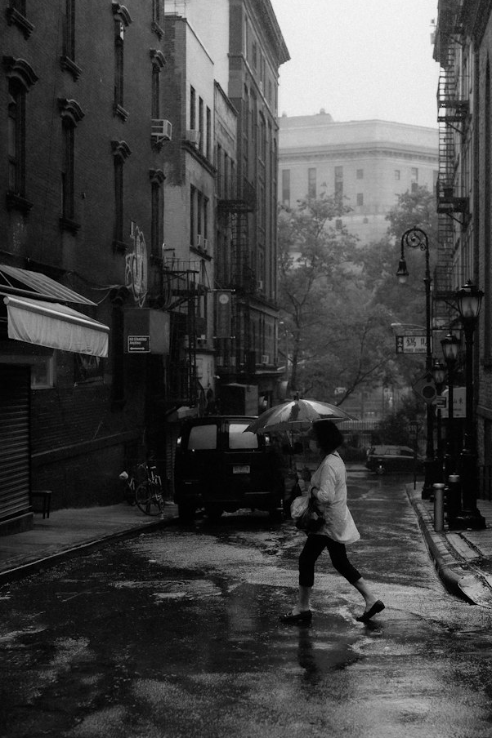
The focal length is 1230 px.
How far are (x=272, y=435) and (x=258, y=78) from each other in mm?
45839

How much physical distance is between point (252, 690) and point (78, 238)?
20.3 meters

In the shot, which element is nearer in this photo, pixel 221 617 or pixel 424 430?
pixel 221 617

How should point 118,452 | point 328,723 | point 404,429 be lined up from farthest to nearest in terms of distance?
1. point 404,429
2. point 118,452
3. point 328,723

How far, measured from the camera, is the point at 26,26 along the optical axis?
22.6 metres

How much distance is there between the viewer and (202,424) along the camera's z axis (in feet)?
74.0

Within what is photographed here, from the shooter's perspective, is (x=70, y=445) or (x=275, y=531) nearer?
(x=275, y=531)

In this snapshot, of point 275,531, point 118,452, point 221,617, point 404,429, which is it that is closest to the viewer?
point 221,617

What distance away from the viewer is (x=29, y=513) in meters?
20.4

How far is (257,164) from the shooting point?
63819mm

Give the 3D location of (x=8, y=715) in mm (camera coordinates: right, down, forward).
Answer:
(-1369, 2001, 7101)

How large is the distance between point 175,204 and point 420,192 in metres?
41.0

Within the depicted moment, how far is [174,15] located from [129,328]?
14665 millimetres

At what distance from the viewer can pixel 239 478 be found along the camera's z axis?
874 inches

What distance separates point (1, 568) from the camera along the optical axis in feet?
47.2

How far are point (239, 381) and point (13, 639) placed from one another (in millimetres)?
41910

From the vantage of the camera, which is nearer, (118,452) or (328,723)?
(328,723)

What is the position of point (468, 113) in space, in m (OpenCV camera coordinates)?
(8.67, -9.97, 47.84)

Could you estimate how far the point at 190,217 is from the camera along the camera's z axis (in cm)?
4252

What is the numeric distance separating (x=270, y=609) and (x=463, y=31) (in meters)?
38.2

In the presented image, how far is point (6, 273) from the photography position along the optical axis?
18964mm

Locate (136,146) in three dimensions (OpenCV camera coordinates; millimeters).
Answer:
(-2940, -5959, 33043)

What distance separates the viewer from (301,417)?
15.0 m
